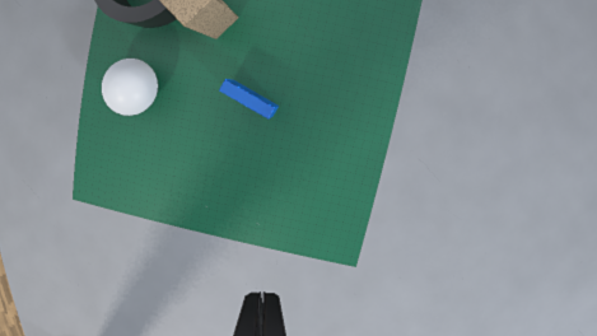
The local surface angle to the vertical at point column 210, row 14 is 0°.
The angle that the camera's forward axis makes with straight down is 11°.
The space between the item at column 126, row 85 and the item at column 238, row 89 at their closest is 0.07 m.
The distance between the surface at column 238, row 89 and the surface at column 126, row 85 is 0.11 m.
